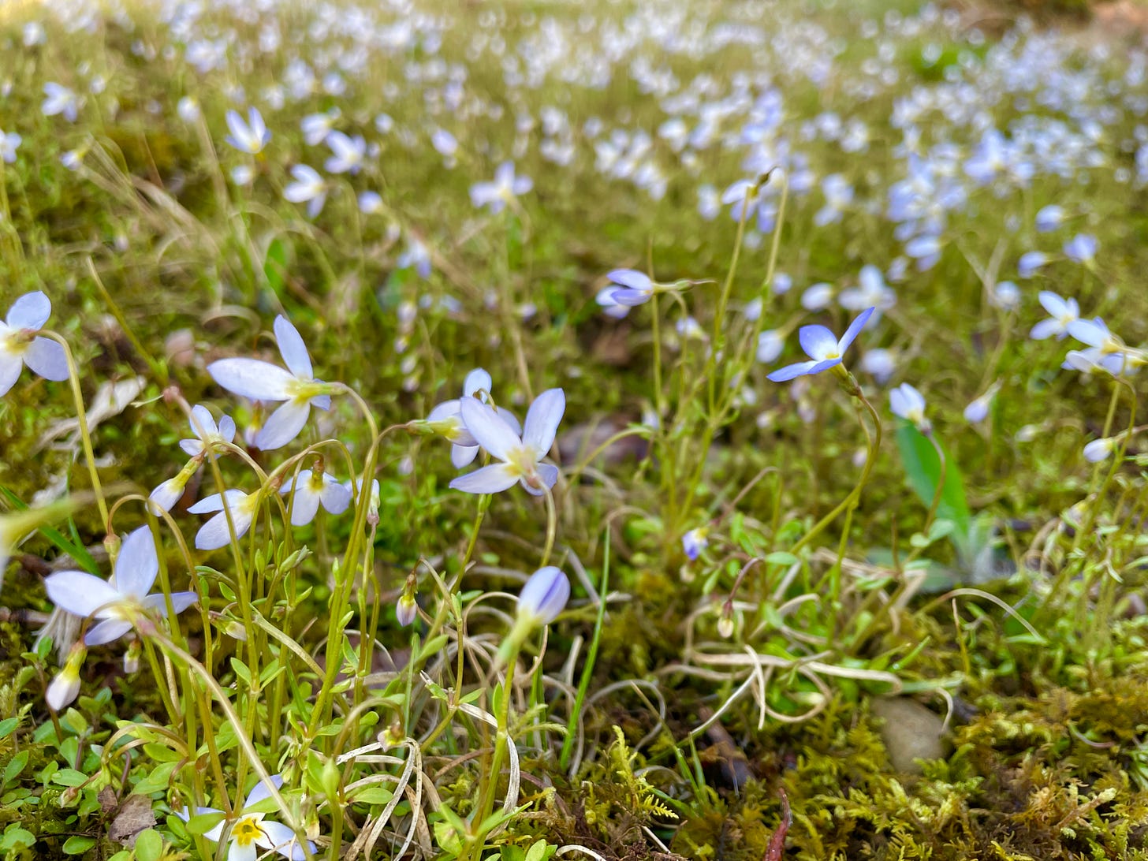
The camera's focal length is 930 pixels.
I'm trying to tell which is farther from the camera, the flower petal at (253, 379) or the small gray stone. The small gray stone
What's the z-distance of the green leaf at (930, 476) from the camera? About 140 millimetres
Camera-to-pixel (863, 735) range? About 114 millimetres
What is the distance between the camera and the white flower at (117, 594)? About 75 millimetres
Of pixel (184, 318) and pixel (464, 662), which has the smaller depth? Pixel (464, 662)
